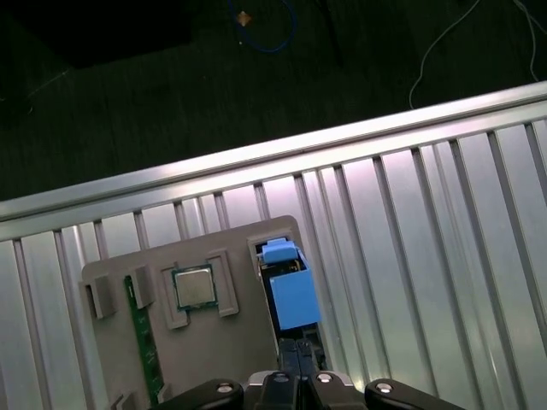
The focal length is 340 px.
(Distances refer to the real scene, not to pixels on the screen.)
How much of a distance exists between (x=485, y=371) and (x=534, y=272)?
107 mm

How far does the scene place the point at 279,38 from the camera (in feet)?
3.87

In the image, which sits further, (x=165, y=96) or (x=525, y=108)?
(x=165, y=96)

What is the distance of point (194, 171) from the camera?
0.33 meters

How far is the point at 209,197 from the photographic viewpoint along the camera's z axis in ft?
1.07

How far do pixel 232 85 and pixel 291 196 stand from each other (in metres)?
0.95

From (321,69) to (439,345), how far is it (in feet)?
3.46

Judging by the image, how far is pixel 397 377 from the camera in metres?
0.32

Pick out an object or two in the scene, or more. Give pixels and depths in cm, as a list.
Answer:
- green memory stick [142, 342]: 28.9 cm
- processor chip [196, 286]: 30.1 cm
- holder [231, 342]: 31.0 cm

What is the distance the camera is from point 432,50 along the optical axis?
119.3cm

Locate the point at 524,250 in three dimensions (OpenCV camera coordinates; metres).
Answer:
(0.245, 0.041, 0.327)

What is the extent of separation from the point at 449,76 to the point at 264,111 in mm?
671

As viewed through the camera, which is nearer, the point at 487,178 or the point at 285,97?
the point at 487,178

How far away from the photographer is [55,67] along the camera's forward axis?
3.811 ft

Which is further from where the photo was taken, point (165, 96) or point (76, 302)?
point (165, 96)

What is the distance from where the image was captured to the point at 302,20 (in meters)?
1.19

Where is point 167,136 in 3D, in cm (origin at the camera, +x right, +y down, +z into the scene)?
(-36.1, -24.8, 115.2)

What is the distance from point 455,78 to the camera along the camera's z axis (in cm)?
118.7
